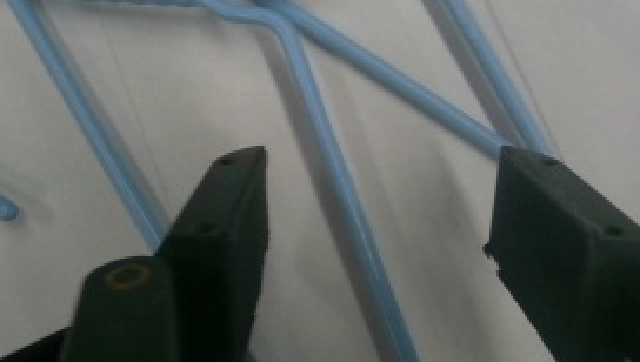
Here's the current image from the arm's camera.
Question: camera to point column 434, row 325 distance pls
Reply in plain English.
Answer: It's roughly 12.1 centimeters from the lens.

Question: What distance is point column 38, row 146 from the camera at? Reply in plain English.
Answer: I'd say 12.5 centimeters.

Question: What depth does the camera see point column 532, row 90 at? Reply in plain English.
Answer: Estimated at 12.5 centimeters.

Question: Checking: how far is point column 257, row 262 from my camera right now? Reply in plain English.
Answer: I'd estimate 8.8 centimeters.

Question: From point column 532, row 90, how far is point column 38, row 146? Reply in plain English.
Answer: Straight line: 12.2 centimeters.

Question: Point column 580, row 295 is less than 3.5 centimeters from camera, true? (Y/N)
Answer: N

